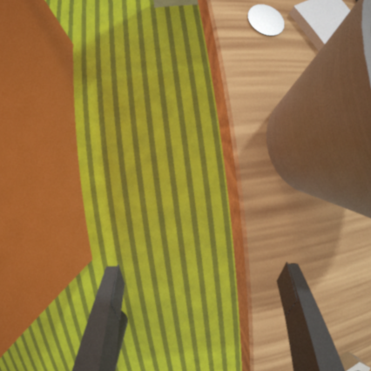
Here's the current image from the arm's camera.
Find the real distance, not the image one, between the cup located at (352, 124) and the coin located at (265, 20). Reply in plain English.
Somewhere around 12.4 cm.
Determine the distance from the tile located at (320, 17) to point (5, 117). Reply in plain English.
About 48.9 cm apart.
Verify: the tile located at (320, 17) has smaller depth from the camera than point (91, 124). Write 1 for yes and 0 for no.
1
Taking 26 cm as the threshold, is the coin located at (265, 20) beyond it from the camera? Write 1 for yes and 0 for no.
0
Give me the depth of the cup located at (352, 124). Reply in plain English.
Somewhere near 5.7 cm.
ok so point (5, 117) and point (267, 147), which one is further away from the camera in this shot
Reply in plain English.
Point (5, 117), I'd say.
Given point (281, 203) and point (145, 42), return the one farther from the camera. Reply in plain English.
Point (145, 42) sits farther back.
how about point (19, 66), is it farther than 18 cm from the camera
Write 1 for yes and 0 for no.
1
